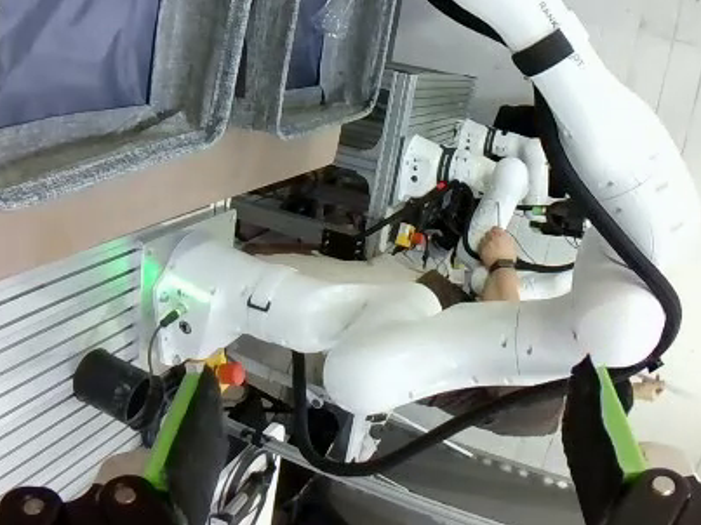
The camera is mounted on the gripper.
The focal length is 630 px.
How far back is point <42, 414> relative to point <87, 25>, as seen by the camera? Roughly is fine.
About 30 centimetres
Camera-to-point <376, 524> range? Roughly is fine.
About 345 centimetres
Give me the depth of point <202, 284>. Roughly is fine.
About 89 centimetres
the depth at point <105, 209>? Roughly is fine.
About 56 centimetres
What is the depth value of point <216, 28>? Roughly is fine.
About 54 centimetres
Give me the depth of point <93, 235>. Roughly is fine.
About 55 centimetres
